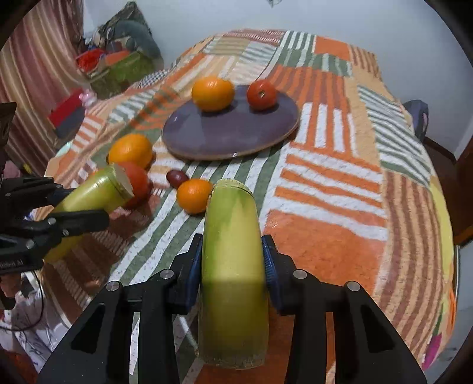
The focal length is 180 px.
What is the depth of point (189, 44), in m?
1.052
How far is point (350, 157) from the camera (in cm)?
17.0
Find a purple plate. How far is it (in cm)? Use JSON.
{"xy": [231, 136], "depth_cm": 21.9}
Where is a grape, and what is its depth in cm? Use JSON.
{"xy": [176, 179], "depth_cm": 17.7}
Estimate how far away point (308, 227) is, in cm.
13.4
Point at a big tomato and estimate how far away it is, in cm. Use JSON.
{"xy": [139, 180], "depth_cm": 16.7}
